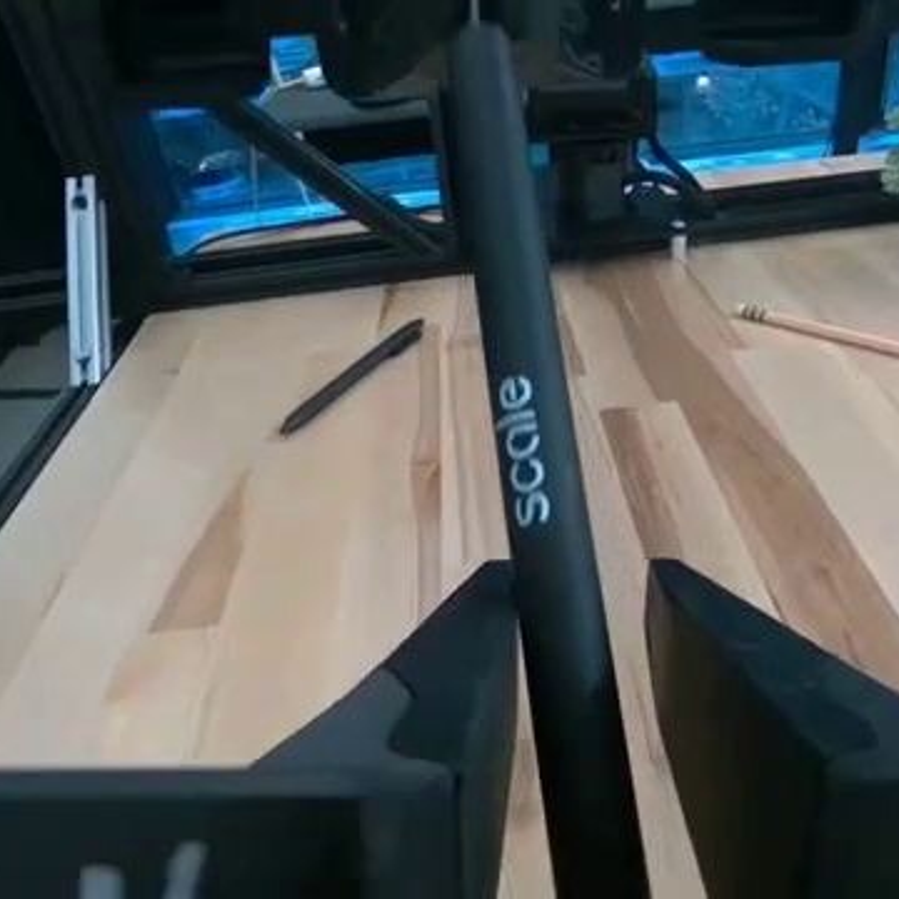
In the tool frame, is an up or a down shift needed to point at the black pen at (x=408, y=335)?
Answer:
down
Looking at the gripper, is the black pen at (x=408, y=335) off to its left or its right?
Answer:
left
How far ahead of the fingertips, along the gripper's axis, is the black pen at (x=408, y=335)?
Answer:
43.2 centimeters
